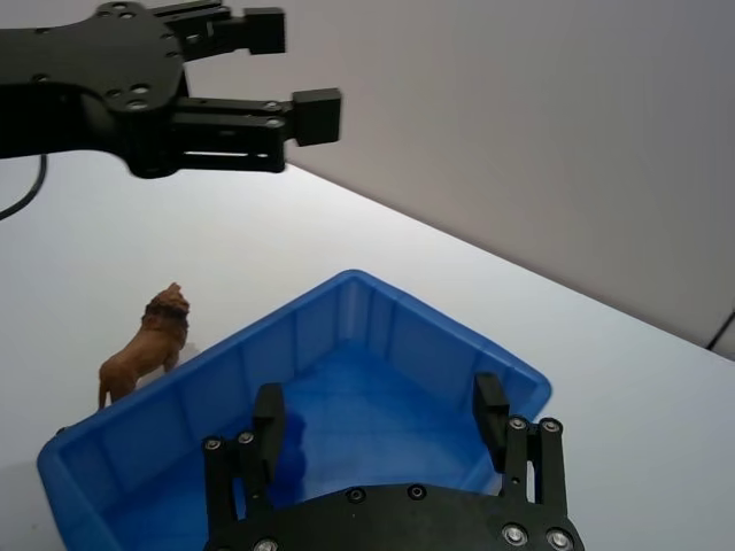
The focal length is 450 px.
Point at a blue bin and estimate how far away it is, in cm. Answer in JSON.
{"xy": [376, 367], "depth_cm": 37.4}
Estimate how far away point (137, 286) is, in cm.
45.0
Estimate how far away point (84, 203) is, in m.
0.555
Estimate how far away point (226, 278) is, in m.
0.469
